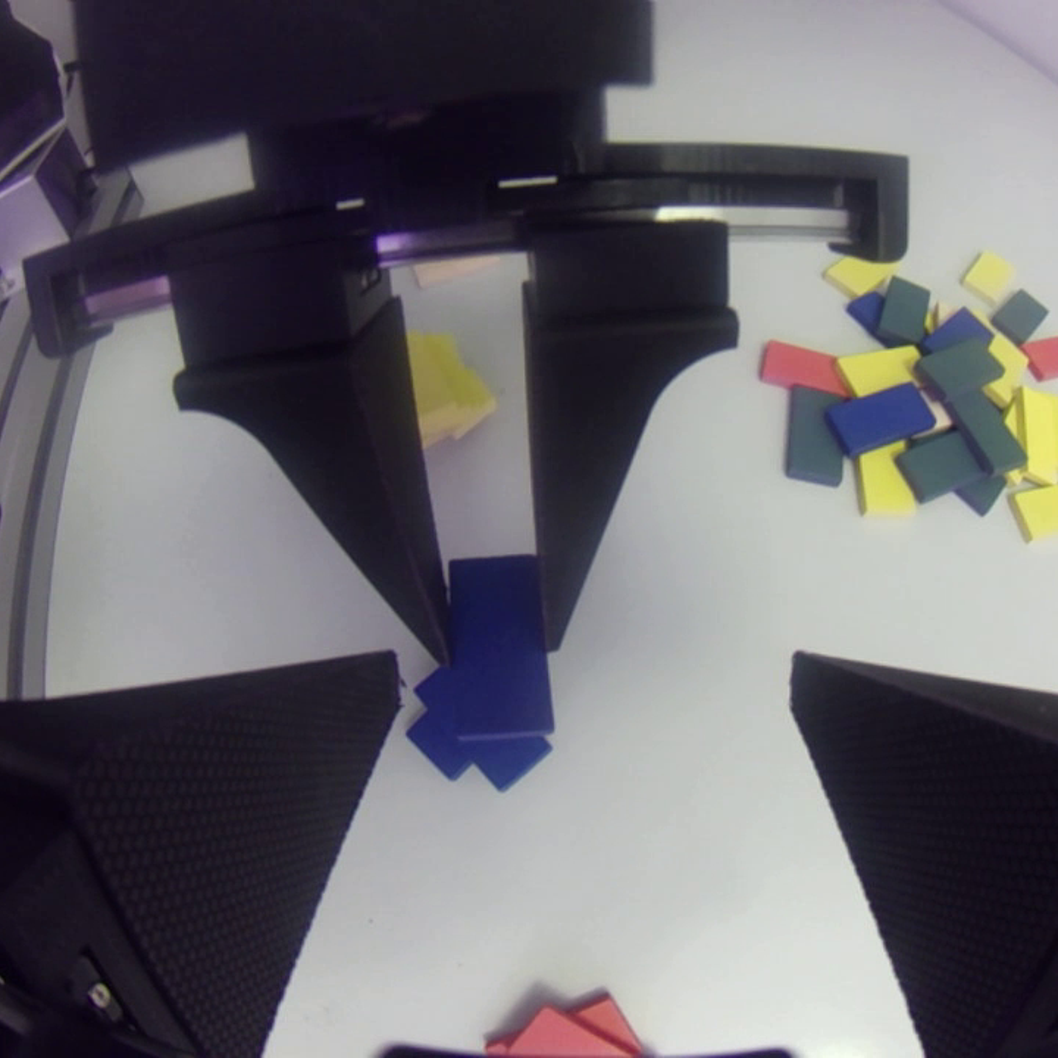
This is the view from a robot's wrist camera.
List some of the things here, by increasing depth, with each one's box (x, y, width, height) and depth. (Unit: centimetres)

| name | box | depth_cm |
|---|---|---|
| dark green block | [895, 429, 91, 74] | 23.8 |
| yellow block | [857, 441, 60, 75] | 23.9 |
| dark green block | [945, 391, 81, 84] | 24.2 |
| dark green block | [785, 386, 60, 100] | 24.7 |
| yellow block | [1017, 386, 41, 99] | 24.9 |
| dark green block | [915, 341, 89, 59] | 25.0 |
| yellow block | [836, 345, 84, 52] | 26.0 |
| red block | [761, 341, 88, 56] | 26.9 |
| dark green block | [876, 276, 54, 71] | 27.7 |
| dark green block | [990, 289, 58, 56] | 29.3 |
| yellow block | [824, 257, 72, 41] | 29.9 |
| yellow block | [962, 253, 52, 50] | 30.8 |

